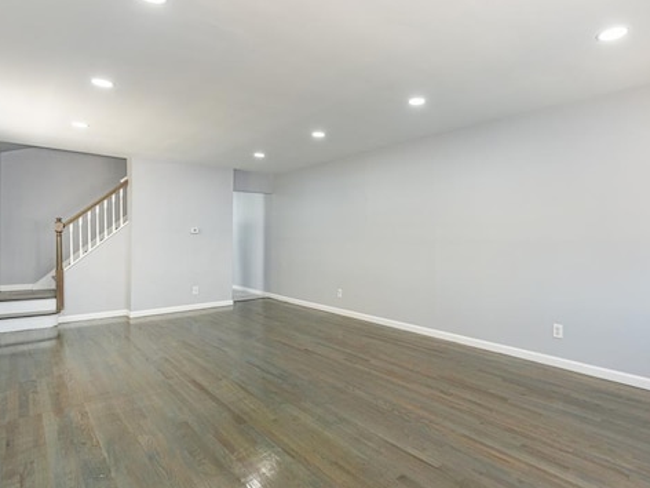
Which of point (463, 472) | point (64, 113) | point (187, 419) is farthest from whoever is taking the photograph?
point (64, 113)

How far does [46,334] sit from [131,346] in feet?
5.14

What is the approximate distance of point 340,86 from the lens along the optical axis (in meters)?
3.23

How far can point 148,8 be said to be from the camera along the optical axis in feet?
7.26

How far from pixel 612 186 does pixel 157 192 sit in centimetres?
642

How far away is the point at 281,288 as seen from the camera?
7839 millimetres

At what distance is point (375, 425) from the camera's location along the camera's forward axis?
262cm

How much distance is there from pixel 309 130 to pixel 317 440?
3.44 metres

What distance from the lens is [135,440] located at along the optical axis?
8.54 ft

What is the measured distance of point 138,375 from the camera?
3.79 meters

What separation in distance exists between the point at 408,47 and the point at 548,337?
10.1ft

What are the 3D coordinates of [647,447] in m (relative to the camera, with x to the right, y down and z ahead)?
(2.03, 1.28, 2.18)

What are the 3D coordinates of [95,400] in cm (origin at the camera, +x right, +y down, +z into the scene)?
(-181, 125, 326)

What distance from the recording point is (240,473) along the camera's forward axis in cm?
218

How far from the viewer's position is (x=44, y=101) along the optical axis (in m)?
3.85

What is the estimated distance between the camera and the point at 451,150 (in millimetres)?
4552

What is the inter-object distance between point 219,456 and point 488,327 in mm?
3118

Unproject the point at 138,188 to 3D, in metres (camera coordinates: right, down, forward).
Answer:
(-2.98, -0.92, 6.45)

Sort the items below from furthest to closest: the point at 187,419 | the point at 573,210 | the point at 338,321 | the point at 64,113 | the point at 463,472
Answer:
the point at 338,321, the point at 64,113, the point at 573,210, the point at 187,419, the point at 463,472

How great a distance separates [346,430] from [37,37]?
3.29 m

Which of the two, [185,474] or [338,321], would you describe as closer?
[185,474]

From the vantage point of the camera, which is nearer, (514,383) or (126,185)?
(514,383)
